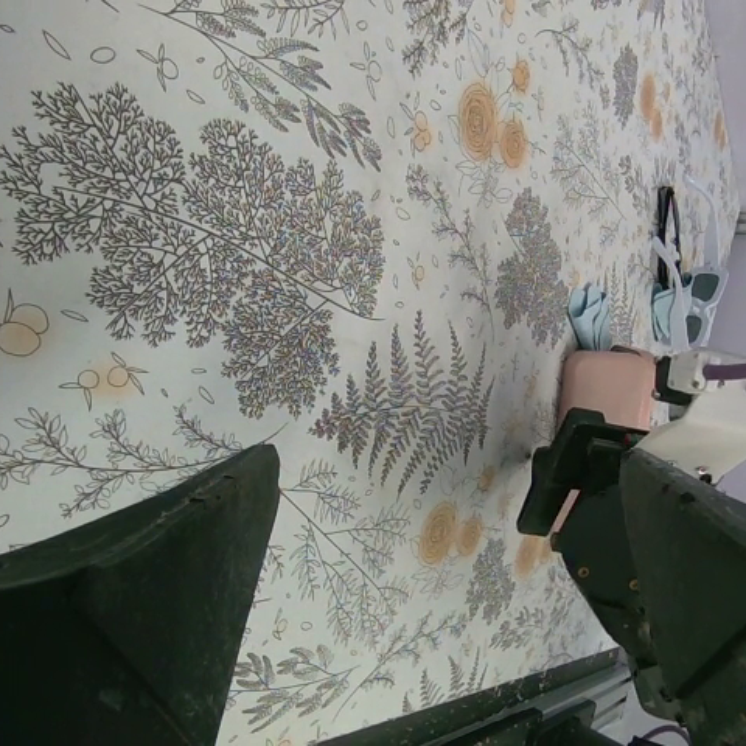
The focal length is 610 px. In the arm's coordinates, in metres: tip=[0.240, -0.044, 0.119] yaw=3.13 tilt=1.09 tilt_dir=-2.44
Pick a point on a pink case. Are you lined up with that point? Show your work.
Pink case: pixel (611, 384)
Spot straight below the gripper: (183, 387)
Gap right in the picture: about 0.320 m
Gap up in the picture: about -0.060 m
Picture right, in the arm's axes = (cos(yaw), sin(yaw)) = (cos(3.13), sin(3.13)) = (-1.000, 0.012)
Picture up, in the arm's axes = (-sin(yaw), cos(yaw)) = (-0.012, -1.000)
Move = gap right * picture right + gap up * picture up = 0.320 * (-1.000, 0.012) + (-0.060) * (-0.012, -1.000) = (-0.319, 0.064) m
Target = tip + move = (0.240, -0.044) + (-0.319, 0.064) = (-0.079, 0.020) m
Length of the move = sqrt((-0.319)^2 + 0.064^2) = 0.325 m
Lined up (within 0.02 m)? 0.325 >= 0.02, so no
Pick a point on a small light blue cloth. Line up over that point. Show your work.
Small light blue cloth: pixel (586, 303)
Spot straight below the gripper: (183, 387)
Gap right in the picture: about 0.362 m
Gap up in the picture: about -0.007 m, ignoring height (the point only appears above the landing spot because of the viewpoint)
Picture right, in the arm's axes = (cos(yaw), sin(yaw)) = (cos(3.13), sin(3.13)) = (-1.000, 0.012)
Picture up, in the arm's axes = (-sin(yaw), cos(yaw)) = (-0.012, -1.000)
Move = gap right * picture right + gap up * picture up = 0.362 * (-1.000, 0.012) + (-0.007) * (-0.012, -1.000) = (-0.362, 0.011) m
Target = tip + move = (0.240, -0.044) + (-0.362, 0.011) = (-0.122, -0.033) m
Length of the move = sqrt((-0.362)^2 + 0.011^2) = 0.362 m
Lined up before moving (within 0.02 m)? 0.362 >= 0.02, so no
